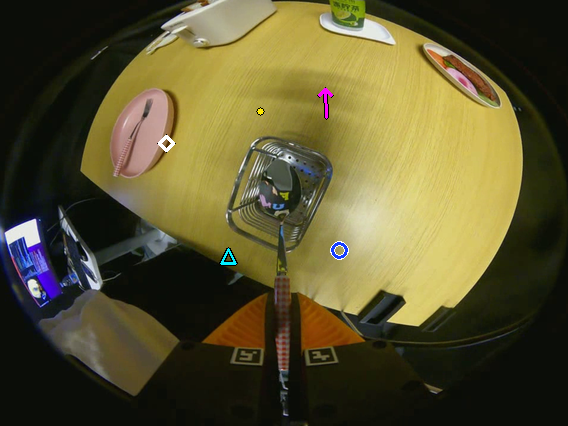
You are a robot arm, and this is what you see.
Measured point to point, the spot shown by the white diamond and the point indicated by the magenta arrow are 27.5 cm apart.
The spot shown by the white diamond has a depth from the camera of 27.4 cm.
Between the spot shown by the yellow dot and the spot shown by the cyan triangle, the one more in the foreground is the spot shown by the yellow dot.
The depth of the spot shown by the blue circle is 26.7 cm.
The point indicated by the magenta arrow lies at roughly 22.1 cm from the camera.
